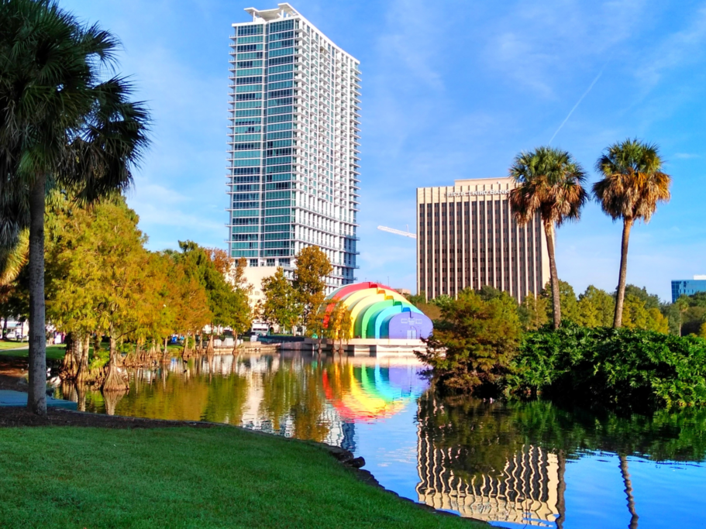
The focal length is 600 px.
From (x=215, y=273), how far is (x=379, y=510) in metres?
54.4

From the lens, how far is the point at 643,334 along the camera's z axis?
25691 millimetres

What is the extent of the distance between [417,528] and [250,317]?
219 ft

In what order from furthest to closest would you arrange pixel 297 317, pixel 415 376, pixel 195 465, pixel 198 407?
pixel 297 317 > pixel 415 376 > pixel 198 407 > pixel 195 465

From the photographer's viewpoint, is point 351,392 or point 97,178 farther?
point 351,392

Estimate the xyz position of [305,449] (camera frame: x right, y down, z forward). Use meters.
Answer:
(-0.99, 3.88, 12.62)

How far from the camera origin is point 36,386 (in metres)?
14.2

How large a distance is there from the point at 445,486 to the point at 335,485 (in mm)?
3834

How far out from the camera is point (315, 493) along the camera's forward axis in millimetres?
8633

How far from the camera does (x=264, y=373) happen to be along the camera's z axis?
39144 millimetres

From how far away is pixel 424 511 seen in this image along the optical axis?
8.77 metres

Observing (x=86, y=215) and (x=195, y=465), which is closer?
(x=195, y=465)

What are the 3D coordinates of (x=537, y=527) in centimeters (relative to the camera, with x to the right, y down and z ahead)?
(306, 438, 995)

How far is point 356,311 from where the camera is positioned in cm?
7656

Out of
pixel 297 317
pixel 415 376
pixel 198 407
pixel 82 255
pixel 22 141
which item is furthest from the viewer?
pixel 297 317

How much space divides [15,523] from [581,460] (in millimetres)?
12917

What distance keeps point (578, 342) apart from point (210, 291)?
40592mm

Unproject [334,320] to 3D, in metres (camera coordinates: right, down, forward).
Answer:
(-2.13, 6.41, 69.03)

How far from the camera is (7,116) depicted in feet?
36.6

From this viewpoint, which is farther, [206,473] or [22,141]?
[22,141]

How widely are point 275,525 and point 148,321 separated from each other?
25.2 m

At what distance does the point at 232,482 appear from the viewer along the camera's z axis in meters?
8.79

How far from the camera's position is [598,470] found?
550 inches
